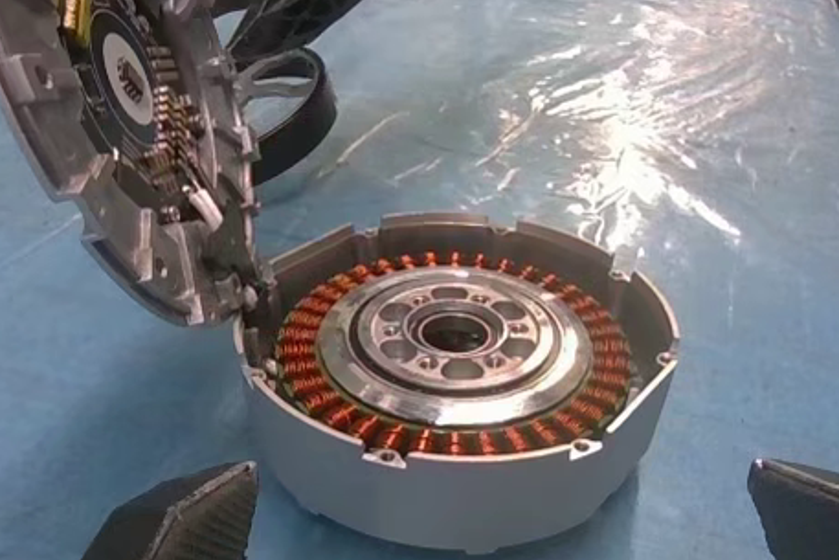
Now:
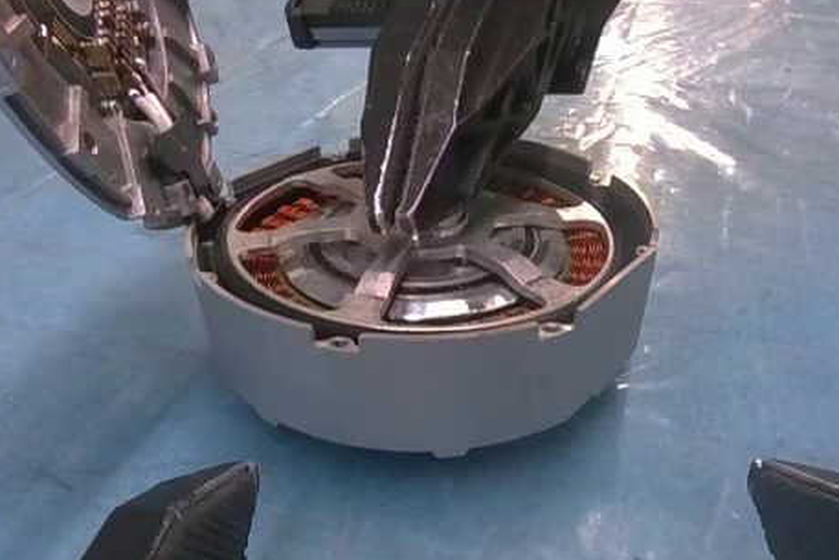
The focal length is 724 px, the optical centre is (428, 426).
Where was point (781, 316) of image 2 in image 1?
[782, 405]
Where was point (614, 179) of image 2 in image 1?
[635, 275]
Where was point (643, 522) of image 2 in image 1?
out of view
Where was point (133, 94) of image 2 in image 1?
[186, 190]
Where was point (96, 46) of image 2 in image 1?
[157, 153]
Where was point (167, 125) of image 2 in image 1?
[218, 221]
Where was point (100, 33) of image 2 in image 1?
[159, 138]
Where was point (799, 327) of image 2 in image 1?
[799, 418]
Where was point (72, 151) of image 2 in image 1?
[145, 279]
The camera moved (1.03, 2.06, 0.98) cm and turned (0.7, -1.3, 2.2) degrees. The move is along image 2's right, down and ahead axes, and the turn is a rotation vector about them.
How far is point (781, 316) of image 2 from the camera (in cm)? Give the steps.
Same point in image 1: (782, 405)
Lens distortion: small
Corrected for the turn = (782, 405) rotated by (-0.7, 1.3, -2.2) degrees = (802, 400)
Shift in y = 400 - 316 = 84 px
Pixels from centre = 400 - 426 = -26 px
Depth = (focal length * move down - pixels from centre * move ahead) / shift = (724 * 2.06 - (-26) * 0.98) / 84 = (1491.44 - (-25.48)) / 84 = 1516.92 / 84 = 18.1 cm
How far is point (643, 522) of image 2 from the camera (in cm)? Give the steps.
Same point in image 1: out of view, so can't triangulate
Estimated depth ~ 13.0 cm
